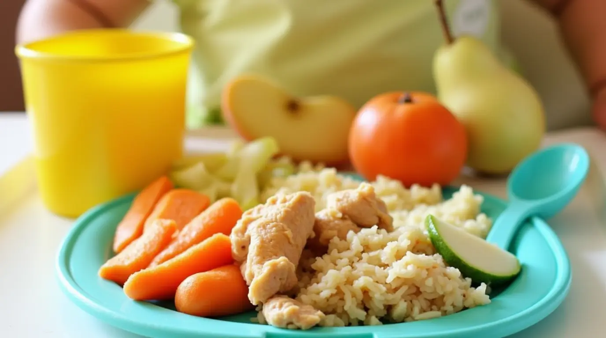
- the yellow cup at (104, 112) depth: 0.46 m
- nearer item, the chicken piece at (274, 243) vs the apple slice at (289, 119): The chicken piece
- distance camera to the teal spoon at (541, 188): 0.48 m
- pixel (519, 115) distance to camera: 0.51 m
- the baby carrot at (179, 270) depth from viewpoint: 0.38 m
- farther from viewpoint pixel (20, 224) vs pixel (117, 285): Pixel (20, 224)
